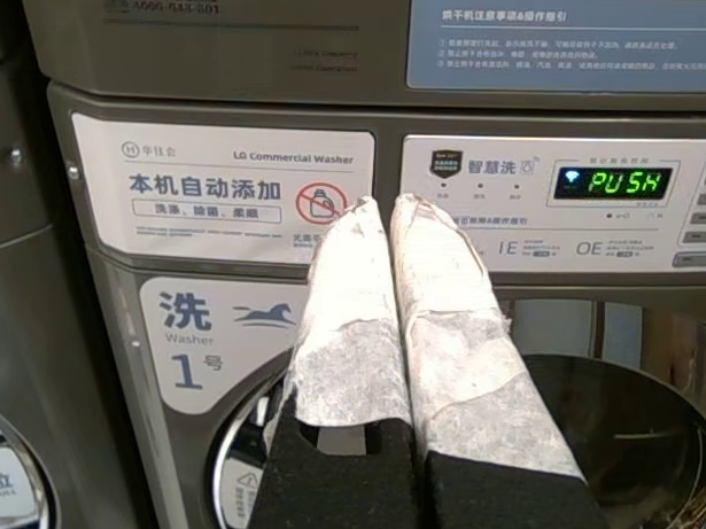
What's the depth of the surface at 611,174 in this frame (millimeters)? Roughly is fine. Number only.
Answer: 466
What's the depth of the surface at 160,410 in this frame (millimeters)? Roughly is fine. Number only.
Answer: 628
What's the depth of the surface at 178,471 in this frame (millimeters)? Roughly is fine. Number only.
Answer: 684
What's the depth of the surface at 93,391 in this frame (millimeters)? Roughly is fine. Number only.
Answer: 679
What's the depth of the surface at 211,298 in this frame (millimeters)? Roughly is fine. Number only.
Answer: 540
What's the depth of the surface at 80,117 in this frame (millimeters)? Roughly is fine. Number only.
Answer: 459
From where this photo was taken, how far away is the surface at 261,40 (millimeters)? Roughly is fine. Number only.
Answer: 411
